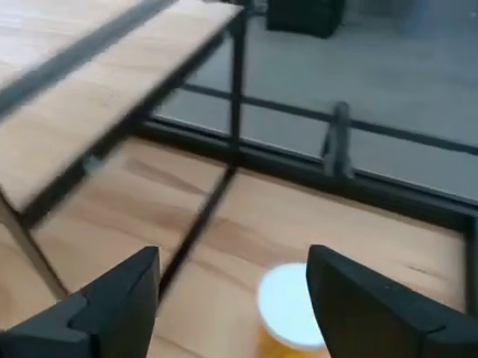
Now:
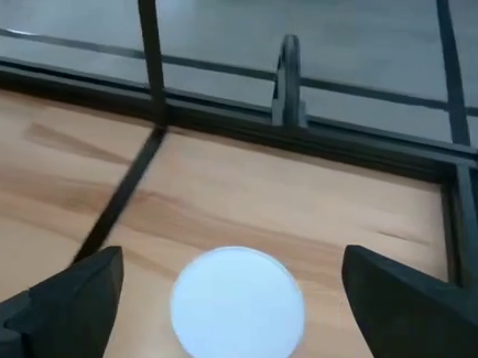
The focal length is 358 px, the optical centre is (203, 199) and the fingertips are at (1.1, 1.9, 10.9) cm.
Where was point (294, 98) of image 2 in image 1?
[343, 155]
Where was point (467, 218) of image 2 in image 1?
out of view
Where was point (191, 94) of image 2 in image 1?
[259, 144]
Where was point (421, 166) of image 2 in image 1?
[446, 216]
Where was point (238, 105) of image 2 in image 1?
[297, 155]
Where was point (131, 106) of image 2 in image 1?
[210, 149]
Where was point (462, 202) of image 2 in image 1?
[477, 248]
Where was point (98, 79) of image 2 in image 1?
[186, 127]
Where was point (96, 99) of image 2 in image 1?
[181, 142]
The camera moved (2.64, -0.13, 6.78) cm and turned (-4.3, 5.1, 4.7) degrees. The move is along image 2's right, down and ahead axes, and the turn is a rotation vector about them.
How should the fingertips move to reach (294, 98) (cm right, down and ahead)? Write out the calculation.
In image 1: (343, 155)
Lens distortion: small
Without the rotation = (343, 155) rotated by (4.3, -5.1, -4.7) degrees = (304, 119)
Shift in y = 119 - 98 = 21 px
Pixels from centre = 119 - 199 = -80 px
Depth = (focal length * move down - pixels from centre * move ahead) / shift = (358 * (-0.13) - (-80) * 6.78) / 21 = (-46.54 - (-542.4)) / 21 = 495.86 / 21 = 23.6 cm
Right of the camera = (x - centre x) * depth / focal length = (294 - 203) * 23.6 / 358 = 6.0 cm
Down from the camera = (y - centre y) * depth / focal length = (98 - 199) * 23.6 / 358 = -6.7 cm
From the fingertips = (right, down, depth) - fingertips = (6.0, -6.7, 23.6) - (1.1, 1.9, 10.9) = (4.9, -8.6, 12.7) cm
Between the fingers? no
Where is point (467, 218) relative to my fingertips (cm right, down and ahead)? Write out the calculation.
In image 1: out of view, so can't triangulate
Estimated depth: about 19.8 cm
Right of the camera: about 14.8 cm
Down from the camera: about 1.1 cm
From the fingertips = (right, down, depth) - fingertips = (14.8, 1.1, 19.8) - (1.1, 1.9, 10.9) = (13.7, -0.8, 8.9) cm
Between the fingers? no
